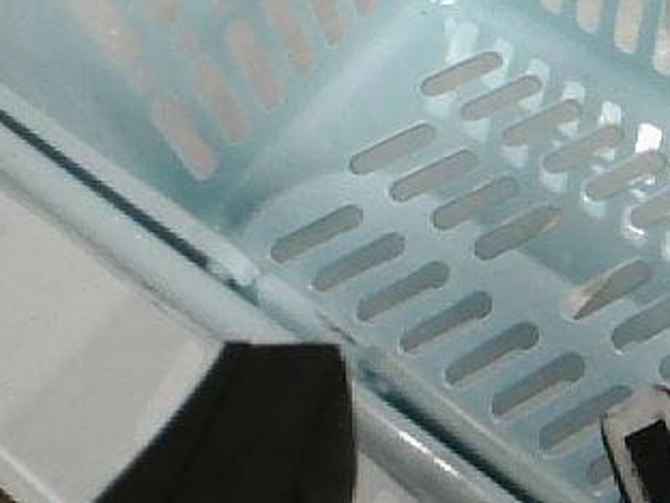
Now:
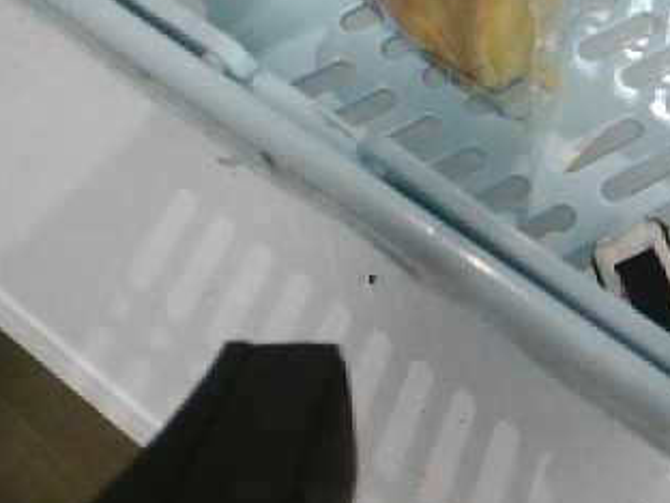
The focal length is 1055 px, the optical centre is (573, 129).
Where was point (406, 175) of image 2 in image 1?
[408, 392]
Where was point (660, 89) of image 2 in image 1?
[669, 229]
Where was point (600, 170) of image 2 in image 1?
[609, 316]
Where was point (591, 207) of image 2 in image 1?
[601, 356]
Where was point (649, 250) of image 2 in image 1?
[659, 422]
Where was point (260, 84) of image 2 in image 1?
[263, 292]
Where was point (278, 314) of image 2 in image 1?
hidden
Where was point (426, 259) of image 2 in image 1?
[427, 479]
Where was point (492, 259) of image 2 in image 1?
[494, 481]
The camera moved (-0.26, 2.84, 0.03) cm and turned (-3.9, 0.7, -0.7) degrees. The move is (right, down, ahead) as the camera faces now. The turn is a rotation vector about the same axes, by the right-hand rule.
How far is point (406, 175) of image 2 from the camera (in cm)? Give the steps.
Match in image 1: (408, 392)
Lens distortion: small
Corrected for the turn = (408, 392) rotated by (3.9, -0.7, 0.7) degrees = (395, 315)
Shift in y = 315 − 175 = 140 px
Pixels from centre = 315 − 129 = 186 px
Depth = (focal length × move down − pixels from centre × move ahead) ÷ shift = (1055 × 2.84 − 186 × 0.03) ÷ 140 = (2996.2 − 5.58) ÷ 140 = 2990.62 ÷ 140 = 21.4 cm
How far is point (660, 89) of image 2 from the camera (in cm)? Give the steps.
Match in image 1: (669, 229)
Lens distortion: small
Corrected for the turn = (669, 229) rotated by (3.9, -0.7, 0.7) degrees = (655, 158)
Shift in y = 158 − 89 = 69 px
Pixels from centre = 158 − 129 = 29 px
Depth = (focal length × move down − pixels from centre × move ahead) ÷ shift = (1055 × 2.84 − 29 × 0.03) ÷ 69 = (2996.2 − 0.87) ÷ 69 = 2995.33 ÷ 69 = 43.4 cm
